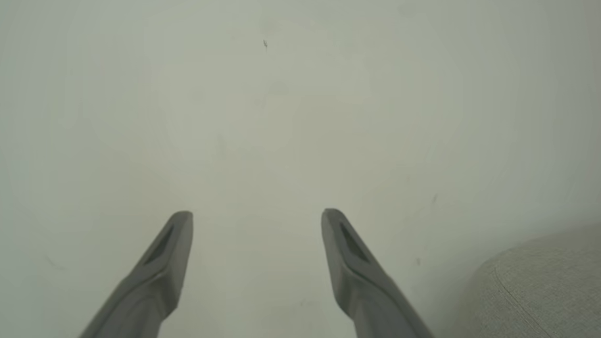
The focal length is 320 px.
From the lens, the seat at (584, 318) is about 0.232 m away.
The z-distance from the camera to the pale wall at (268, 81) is 0.398 m.
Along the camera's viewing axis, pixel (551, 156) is 0.417 m out.
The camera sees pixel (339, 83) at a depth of 0.399 m.
